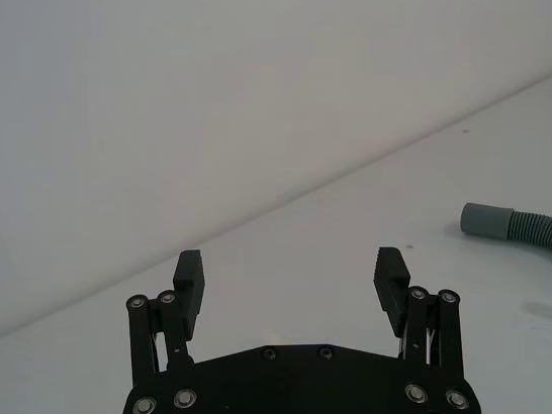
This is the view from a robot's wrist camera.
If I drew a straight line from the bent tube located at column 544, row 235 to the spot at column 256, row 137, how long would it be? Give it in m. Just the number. 0.283
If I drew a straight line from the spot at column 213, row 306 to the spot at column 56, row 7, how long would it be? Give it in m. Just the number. 0.257
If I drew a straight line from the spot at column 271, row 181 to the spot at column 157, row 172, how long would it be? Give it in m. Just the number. 0.134
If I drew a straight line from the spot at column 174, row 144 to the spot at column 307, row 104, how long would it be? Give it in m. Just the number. 0.157
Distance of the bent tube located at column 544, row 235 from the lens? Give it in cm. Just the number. 34.2
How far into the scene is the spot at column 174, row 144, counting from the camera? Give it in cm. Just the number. 37.5
